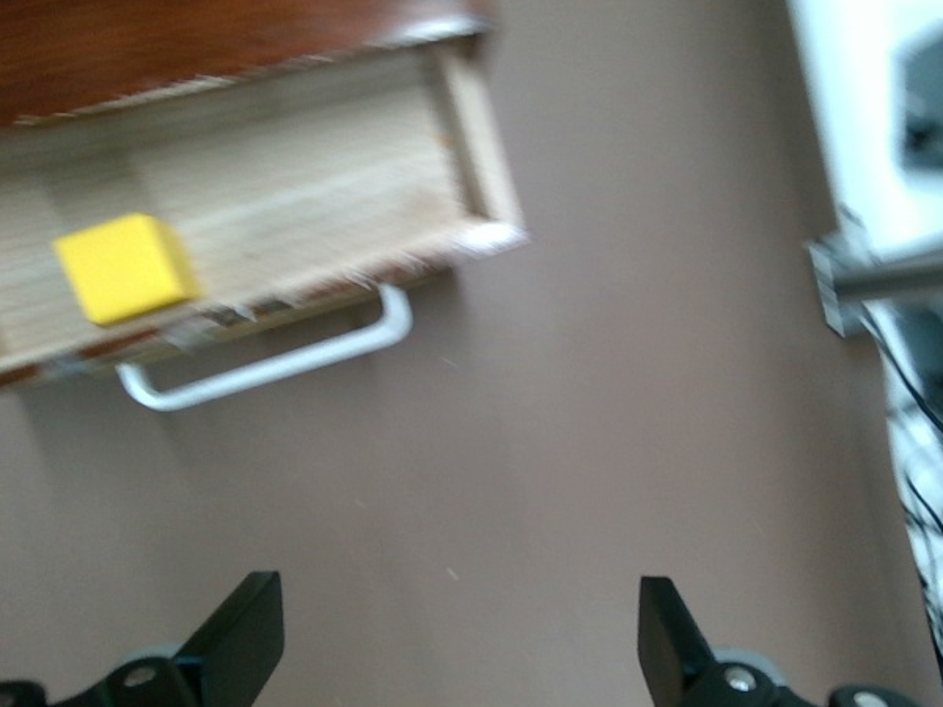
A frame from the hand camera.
[request] Tell me whether the jaws would still fall short of the handle at x=269, y=369 once pushed 200 mm along their axis. Return a boolean.
[reply] true
[request] Where is the handle at x=269, y=369 left-right relative to the gripper fingers, and how far? A rough figure will do.
[reply] 166 mm left
